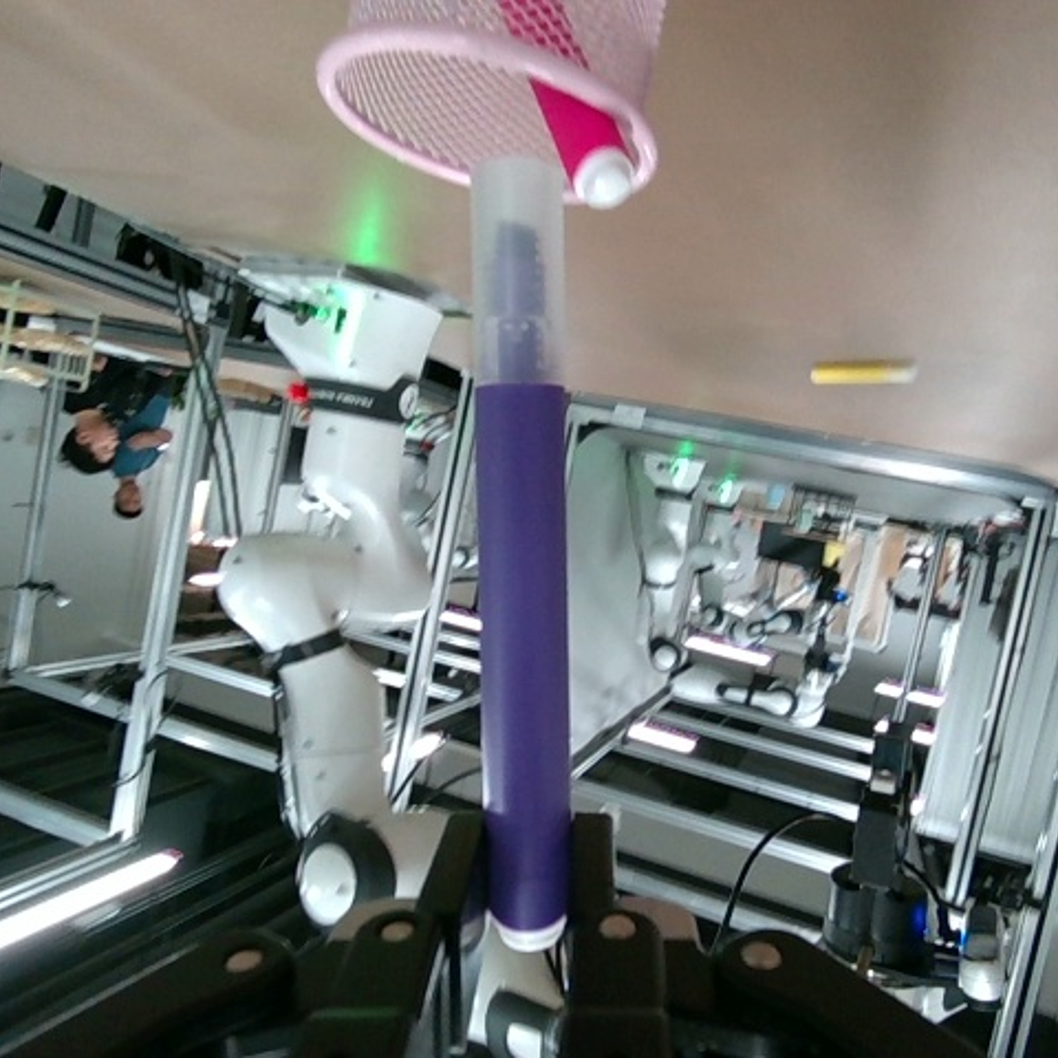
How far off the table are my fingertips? The drop is 253 millimeters.
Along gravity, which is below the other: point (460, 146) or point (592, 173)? Point (460, 146) is lower.
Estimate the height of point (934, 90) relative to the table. Its height is 0 millimeters.
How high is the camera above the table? The camera is at 182 millimeters.
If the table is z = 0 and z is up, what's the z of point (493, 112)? Its height is 78 millimeters.
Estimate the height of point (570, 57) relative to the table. Its height is 89 millimeters.
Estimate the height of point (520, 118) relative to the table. Its height is 76 millimeters.
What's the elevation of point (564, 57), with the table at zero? It's 89 millimeters up.
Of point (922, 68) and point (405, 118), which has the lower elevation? Point (922, 68) is lower.
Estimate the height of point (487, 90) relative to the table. It's 73 millimeters up.
